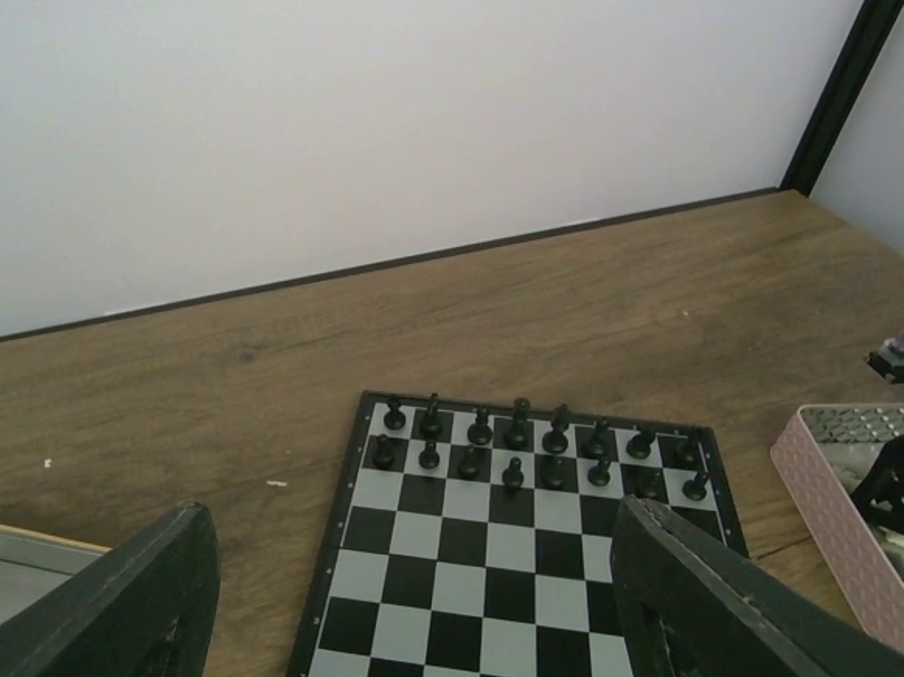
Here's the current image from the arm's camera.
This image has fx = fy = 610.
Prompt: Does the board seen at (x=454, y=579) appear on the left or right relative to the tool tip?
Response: My answer: right.

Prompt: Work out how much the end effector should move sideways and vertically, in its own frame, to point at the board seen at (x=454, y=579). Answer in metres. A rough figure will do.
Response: Go 0.03 metres right and 0.24 metres down.

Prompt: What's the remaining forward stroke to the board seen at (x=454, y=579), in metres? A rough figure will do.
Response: About 0.21 metres along the axis.

